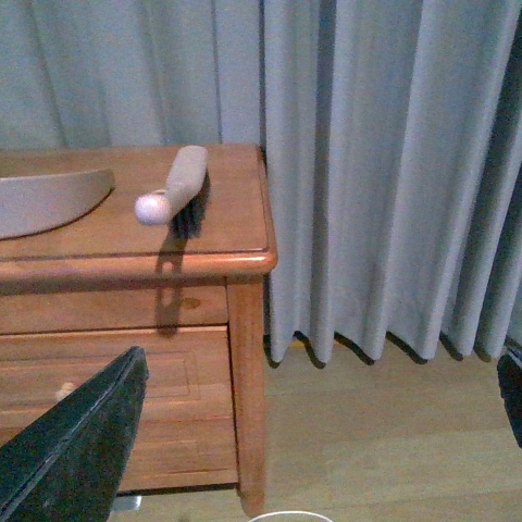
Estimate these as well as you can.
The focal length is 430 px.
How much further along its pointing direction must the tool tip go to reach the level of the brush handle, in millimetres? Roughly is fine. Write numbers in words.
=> Two hundred fifty-three millimetres
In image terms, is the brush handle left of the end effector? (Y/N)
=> Y
